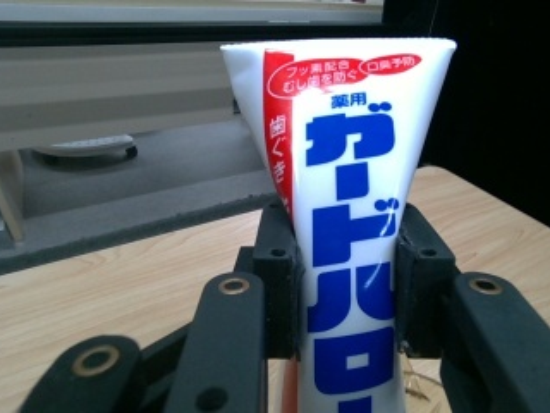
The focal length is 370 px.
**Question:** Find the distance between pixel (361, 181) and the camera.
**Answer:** about 83 millimeters

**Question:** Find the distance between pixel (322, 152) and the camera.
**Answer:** about 82 millimeters

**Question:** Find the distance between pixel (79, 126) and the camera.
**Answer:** about 1183 millimeters

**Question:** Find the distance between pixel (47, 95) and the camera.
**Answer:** about 1096 millimeters

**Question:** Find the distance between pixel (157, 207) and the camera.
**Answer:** about 1425 millimeters

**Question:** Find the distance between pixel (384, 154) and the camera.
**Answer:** about 82 millimeters

